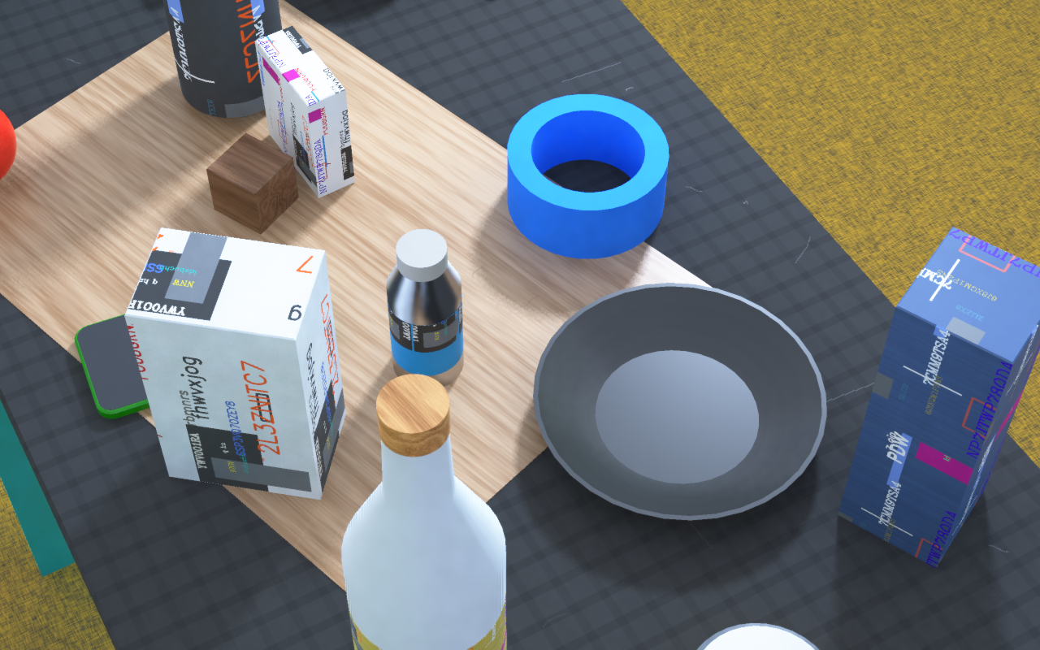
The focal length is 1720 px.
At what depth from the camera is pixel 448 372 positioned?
1.07 meters

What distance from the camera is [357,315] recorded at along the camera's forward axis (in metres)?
1.12

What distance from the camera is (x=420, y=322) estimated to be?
40.49 inches

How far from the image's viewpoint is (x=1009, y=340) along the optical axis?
2.817 feet

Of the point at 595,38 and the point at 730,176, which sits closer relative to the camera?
the point at 730,176

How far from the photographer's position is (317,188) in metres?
1.18

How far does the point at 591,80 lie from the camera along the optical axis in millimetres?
1258

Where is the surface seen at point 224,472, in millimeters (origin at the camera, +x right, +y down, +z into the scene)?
(-176, 88, 1025)

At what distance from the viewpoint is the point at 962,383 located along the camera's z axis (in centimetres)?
88.1

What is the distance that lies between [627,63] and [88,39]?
401mm

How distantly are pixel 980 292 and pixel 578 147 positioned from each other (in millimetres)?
389

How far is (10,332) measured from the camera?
3.640ft

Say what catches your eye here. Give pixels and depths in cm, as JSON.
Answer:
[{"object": "box", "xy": [305, 110], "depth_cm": 112.0}, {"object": "plate", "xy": [679, 401], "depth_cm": 107.2}]

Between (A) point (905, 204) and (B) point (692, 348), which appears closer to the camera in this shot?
(B) point (692, 348)

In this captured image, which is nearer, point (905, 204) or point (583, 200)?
point (583, 200)

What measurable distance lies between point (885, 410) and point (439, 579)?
0.974 ft

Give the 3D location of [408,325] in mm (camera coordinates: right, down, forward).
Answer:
(-67, 0, 1034)

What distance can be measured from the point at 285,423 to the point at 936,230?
1.60 m
